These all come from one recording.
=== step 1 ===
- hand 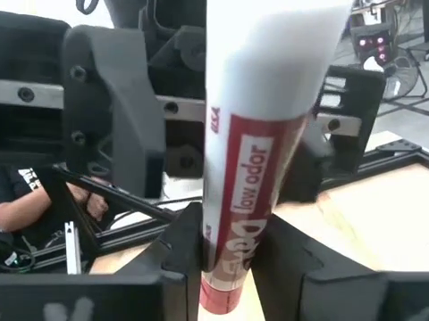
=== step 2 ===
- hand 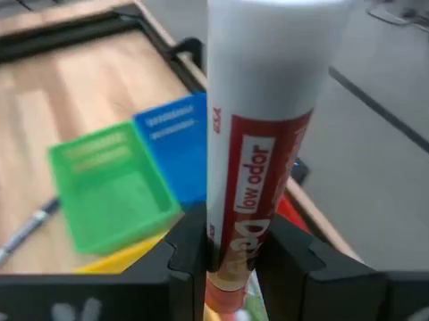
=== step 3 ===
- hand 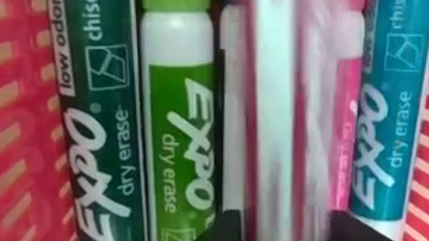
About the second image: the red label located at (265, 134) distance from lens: 5.2 cm
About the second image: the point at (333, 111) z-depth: 175.9 cm
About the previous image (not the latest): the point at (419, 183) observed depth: 146.8 cm
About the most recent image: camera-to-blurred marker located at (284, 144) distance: 9.5 cm
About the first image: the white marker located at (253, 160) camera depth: 5.8 cm
